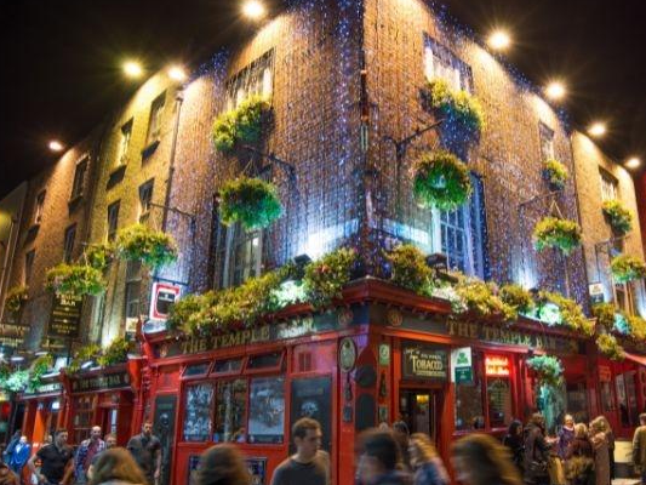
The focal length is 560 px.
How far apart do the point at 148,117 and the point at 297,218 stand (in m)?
10.4

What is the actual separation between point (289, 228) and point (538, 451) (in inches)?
272

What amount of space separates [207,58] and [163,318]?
337 inches

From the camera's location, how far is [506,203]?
15.2 meters

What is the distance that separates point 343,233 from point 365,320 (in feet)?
6.94

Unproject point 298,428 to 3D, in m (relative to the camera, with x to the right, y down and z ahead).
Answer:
(-0.22, 1.73, 5.18)

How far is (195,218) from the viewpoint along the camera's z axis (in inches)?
624

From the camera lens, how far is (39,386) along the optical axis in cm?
2100

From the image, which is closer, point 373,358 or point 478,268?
point 373,358

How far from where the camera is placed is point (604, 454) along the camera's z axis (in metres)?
9.91

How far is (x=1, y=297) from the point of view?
2683 cm

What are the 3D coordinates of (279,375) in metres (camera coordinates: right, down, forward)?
(-0.89, 2.73, 11.52)

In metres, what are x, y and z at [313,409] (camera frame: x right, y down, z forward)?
(-0.18, 3.13, 10.46)

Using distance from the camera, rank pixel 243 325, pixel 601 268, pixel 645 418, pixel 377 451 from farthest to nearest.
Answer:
pixel 601 268, pixel 243 325, pixel 645 418, pixel 377 451

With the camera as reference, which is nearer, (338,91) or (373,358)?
(373,358)

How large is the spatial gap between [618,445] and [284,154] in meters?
12.9

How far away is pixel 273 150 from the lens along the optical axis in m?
14.0

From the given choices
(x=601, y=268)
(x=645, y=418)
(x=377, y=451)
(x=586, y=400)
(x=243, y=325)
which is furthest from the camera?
(x=601, y=268)

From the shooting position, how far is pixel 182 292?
1536 cm

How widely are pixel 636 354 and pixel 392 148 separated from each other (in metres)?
13.0

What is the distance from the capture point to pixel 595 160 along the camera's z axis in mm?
22082

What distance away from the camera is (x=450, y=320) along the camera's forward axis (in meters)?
11.7

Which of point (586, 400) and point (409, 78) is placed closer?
point (409, 78)
